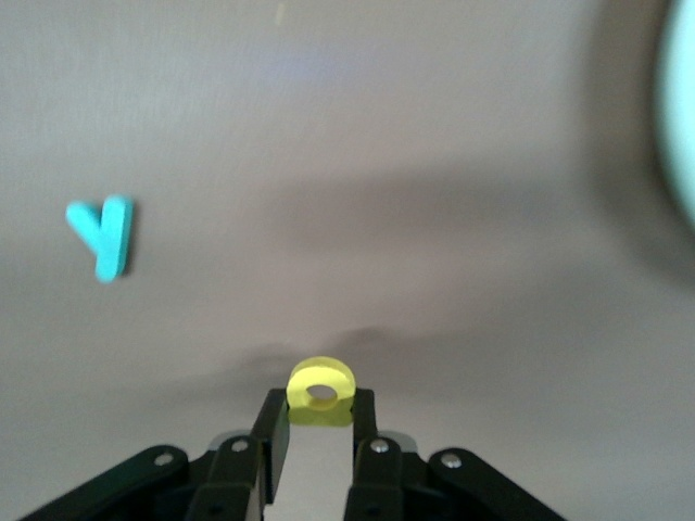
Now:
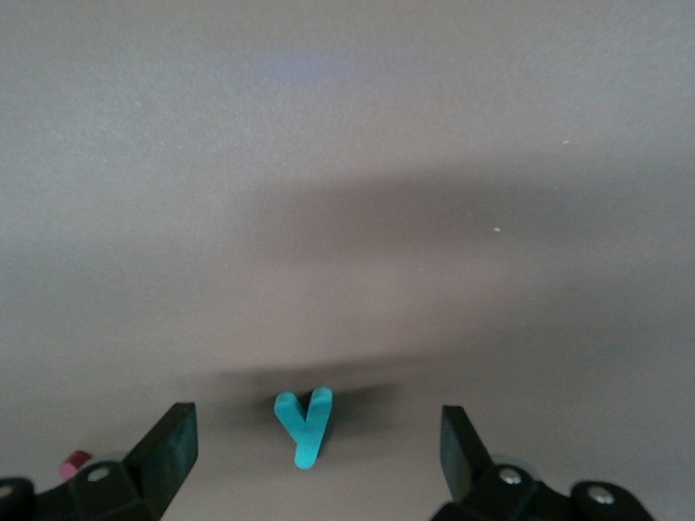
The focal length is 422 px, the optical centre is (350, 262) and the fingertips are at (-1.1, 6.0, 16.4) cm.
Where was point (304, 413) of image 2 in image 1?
[98, 218]
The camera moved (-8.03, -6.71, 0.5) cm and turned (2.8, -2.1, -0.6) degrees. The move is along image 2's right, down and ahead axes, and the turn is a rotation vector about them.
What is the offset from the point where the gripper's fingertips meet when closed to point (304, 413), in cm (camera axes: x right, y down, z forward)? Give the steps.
Same point in image 1: (98, 218)
Lens distortion: small
Corrected for the turn = (98, 218) rotated by (-2.8, 2.1, 0.6) degrees = (120, 237)
Parallax in x = 120 - 304 = -184 px
Pixels from centre = 120 - 350 = -230 px
Depth = (focal length × move right - pixels from centre × move ahead) / parallax = (422 × (-8.03) - (-230) × 0.5) / (-184) = (-3388.66 - (-115)) / (-184) = -3273.66 / (-184) = 17.8 cm
Right of the camera = (x - centre x) × depth / focal length = (304 - 350) × 17.8 / 422 = -1.9 cm
Down from the camera = (y - centre y) × depth / focal length = (413 - 262) × 17.8 / 422 = 6.4 cm
From the fingertips = (right, down, depth) - fingertips = (-1.9, 6.4, 17.8) - (-1.1, 6.0, 16.4) = (-0.8, 0.4, 1.4) cm
Between the fingers? maybe
